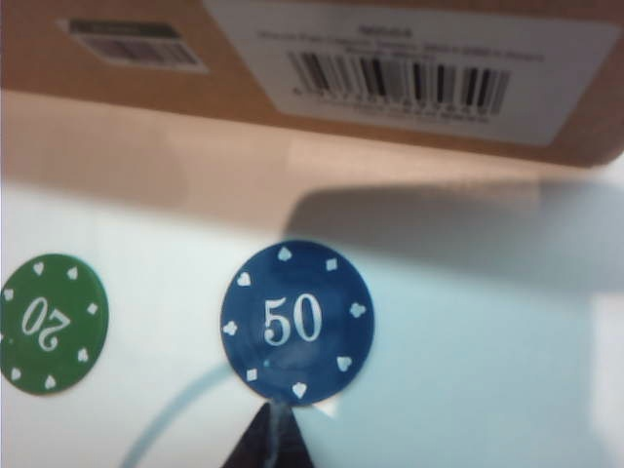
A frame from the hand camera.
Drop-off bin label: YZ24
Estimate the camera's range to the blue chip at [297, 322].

About 0.107m.

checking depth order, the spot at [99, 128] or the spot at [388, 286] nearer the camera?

The spot at [388, 286].

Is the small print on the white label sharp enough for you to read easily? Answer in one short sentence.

No, the small print on the label is too blurry to read easily.

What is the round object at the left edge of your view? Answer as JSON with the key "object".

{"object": "green poker chip"}

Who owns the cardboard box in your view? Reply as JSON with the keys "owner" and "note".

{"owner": null, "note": "The photo doesn't show who owns the box, so I can't tell."}

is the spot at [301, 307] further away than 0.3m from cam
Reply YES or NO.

NO.

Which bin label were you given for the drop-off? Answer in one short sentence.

The drop-off bin label is YZ24.

